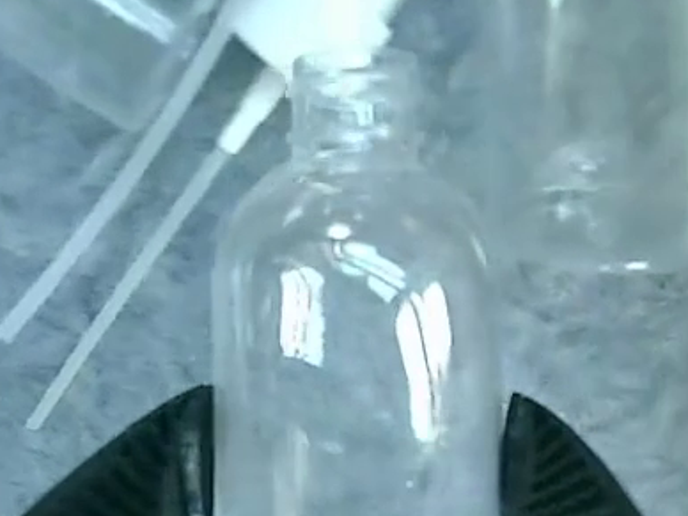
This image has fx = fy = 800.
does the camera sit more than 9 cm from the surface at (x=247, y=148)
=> yes
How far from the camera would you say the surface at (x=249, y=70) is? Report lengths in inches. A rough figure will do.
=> 6 in
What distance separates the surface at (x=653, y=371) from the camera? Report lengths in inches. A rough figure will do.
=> 7 in
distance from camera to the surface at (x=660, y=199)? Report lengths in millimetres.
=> 162 mm
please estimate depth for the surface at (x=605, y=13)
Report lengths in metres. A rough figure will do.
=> 0.15 m
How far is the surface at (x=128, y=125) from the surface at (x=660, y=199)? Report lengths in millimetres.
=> 106 mm
